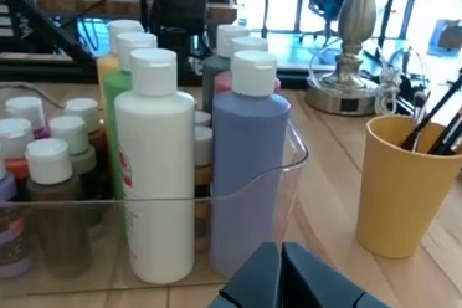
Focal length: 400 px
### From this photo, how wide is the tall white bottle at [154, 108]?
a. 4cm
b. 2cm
a

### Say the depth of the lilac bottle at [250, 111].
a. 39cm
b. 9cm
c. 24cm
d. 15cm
c

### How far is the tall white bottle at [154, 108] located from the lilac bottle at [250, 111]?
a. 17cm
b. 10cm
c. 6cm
c

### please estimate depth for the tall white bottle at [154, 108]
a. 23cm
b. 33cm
a

